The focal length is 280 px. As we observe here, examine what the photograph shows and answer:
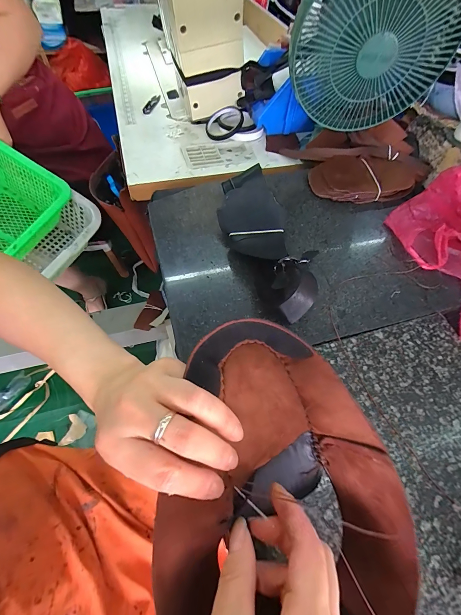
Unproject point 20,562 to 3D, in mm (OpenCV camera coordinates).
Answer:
(-206, 251, 280)

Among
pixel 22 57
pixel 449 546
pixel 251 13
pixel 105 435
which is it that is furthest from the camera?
pixel 251 13

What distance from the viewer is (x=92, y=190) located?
2.097ft

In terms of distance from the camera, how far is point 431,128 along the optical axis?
532 mm

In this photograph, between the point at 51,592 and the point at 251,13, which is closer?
the point at 51,592

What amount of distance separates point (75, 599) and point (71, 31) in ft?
6.06

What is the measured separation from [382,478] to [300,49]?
53.9 centimetres

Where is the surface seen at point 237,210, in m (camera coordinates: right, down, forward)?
(0.010, -0.150, 0.444)

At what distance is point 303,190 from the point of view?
1.779 ft

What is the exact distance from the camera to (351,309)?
395 millimetres

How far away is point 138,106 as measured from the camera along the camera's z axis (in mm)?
700

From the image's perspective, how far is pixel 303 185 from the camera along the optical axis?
553mm

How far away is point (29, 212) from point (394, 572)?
2.980ft

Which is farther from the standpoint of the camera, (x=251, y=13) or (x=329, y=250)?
(x=251, y=13)

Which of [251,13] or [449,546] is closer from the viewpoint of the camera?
[449,546]

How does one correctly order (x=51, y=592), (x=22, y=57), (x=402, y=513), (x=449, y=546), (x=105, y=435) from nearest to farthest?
(x=105, y=435) < (x=402, y=513) < (x=449, y=546) < (x=51, y=592) < (x=22, y=57)

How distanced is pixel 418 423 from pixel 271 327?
0.755 feet

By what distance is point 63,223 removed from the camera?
0.70m

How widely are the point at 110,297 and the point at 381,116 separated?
115.3 cm

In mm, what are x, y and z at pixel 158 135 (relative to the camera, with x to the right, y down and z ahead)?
(-164, -389, 645)

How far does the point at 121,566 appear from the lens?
0.35 meters

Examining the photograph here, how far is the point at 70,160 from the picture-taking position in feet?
2.86

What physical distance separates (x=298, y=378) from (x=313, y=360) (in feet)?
0.07
